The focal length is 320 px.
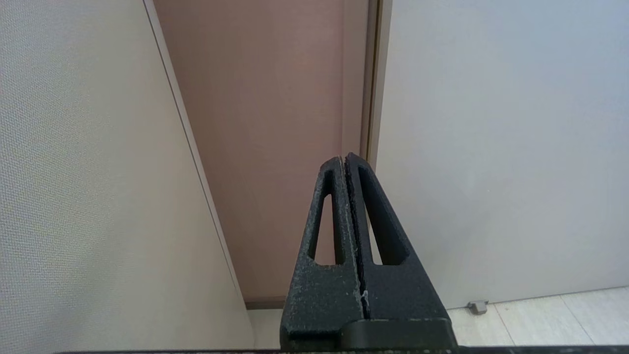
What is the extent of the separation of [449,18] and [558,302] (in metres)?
0.798

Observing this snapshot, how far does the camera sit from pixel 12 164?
0.189m

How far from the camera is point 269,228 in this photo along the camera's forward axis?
28.02 inches

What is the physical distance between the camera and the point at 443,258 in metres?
0.695

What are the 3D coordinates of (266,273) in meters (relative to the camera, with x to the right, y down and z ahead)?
(-0.122, 0.230, 0.802)

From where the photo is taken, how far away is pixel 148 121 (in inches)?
13.96

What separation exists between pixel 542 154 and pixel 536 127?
6.1 cm

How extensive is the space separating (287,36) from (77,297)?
1.360ft

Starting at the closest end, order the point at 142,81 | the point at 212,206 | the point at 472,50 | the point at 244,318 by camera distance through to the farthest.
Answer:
the point at 142,81, the point at 472,50, the point at 212,206, the point at 244,318

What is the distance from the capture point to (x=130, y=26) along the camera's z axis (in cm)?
33.2

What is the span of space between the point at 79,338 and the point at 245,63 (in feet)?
1.346

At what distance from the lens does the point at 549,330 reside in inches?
30.20

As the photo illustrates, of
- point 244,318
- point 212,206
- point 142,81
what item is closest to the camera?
point 142,81

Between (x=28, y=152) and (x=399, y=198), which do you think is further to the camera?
(x=399, y=198)

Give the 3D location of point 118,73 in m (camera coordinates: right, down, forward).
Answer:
(-0.188, -0.103, 0.303)

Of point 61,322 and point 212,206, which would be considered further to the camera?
point 212,206

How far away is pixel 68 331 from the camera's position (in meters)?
0.221

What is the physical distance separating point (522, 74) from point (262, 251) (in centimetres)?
61.2

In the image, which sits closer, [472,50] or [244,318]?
[472,50]

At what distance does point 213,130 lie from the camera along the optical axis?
22.37 inches

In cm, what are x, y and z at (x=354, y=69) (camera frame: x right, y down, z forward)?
(6.1, -17.6, 50.1)

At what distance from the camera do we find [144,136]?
0.345 metres

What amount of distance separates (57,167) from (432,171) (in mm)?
510
